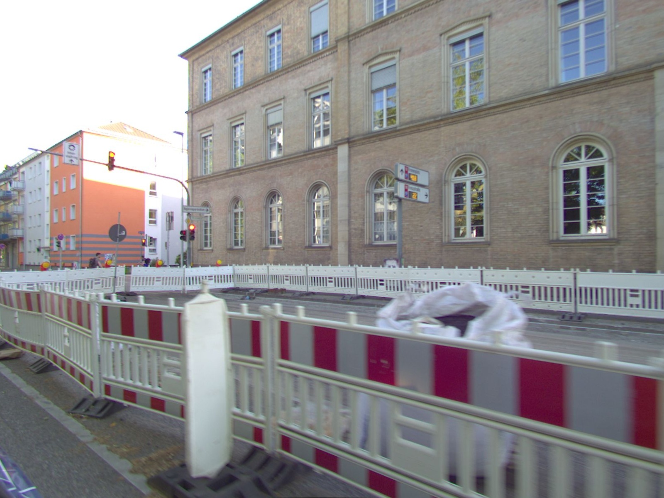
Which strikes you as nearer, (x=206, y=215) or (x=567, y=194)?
(x=567, y=194)

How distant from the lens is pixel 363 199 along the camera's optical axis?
53.0ft

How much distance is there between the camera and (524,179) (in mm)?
12320

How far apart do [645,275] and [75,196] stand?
41487 mm

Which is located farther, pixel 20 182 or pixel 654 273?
pixel 20 182

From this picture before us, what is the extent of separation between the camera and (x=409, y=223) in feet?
48.6

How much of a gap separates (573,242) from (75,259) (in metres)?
39.0

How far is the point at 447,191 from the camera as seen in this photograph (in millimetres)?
13914

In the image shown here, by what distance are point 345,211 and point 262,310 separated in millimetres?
5987

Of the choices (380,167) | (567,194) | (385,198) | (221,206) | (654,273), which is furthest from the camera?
(221,206)

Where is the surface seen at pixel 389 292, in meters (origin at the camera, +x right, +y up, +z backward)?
(1.78, -1.32, -13.01)

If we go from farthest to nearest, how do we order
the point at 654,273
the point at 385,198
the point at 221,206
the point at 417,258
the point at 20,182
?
the point at 20,182 > the point at 221,206 > the point at 385,198 > the point at 417,258 > the point at 654,273

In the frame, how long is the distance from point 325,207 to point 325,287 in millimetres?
4932

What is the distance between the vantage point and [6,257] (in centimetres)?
5594

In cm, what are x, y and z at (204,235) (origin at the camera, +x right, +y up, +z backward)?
(-764, 80, -2460)

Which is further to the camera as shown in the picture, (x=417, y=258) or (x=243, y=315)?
(x=417, y=258)

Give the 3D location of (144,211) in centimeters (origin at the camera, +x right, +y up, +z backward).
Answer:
(-1824, 351, -3984)

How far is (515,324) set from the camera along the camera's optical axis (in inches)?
370

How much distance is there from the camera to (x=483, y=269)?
11013mm

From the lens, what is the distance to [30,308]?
5556 millimetres

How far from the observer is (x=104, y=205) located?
3709cm

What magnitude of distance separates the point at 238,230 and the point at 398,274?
1224cm

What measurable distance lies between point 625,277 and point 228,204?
60.0 ft
